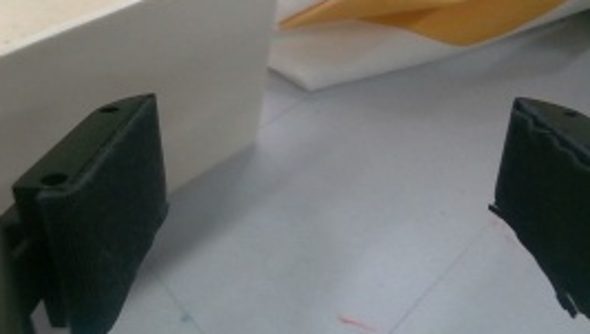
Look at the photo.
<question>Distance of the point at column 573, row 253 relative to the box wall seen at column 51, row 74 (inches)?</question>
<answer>Looks like 4.3 inches.</answer>
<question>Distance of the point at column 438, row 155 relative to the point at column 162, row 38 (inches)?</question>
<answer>Looks like 5.3 inches.</answer>
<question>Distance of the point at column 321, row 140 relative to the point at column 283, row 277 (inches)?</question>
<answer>Looks like 2.5 inches.</answer>
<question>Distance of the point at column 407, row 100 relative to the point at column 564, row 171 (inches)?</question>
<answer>Looks like 5.5 inches.</answer>
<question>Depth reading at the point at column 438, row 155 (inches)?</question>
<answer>8.2 inches or so.</answer>
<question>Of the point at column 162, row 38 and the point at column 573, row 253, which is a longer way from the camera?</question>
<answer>Probably the point at column 162, row 38.</answer>
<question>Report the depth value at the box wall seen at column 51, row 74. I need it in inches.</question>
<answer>The camera is 4.1 inches from the box wall seen at column 51, row 74.</answer>
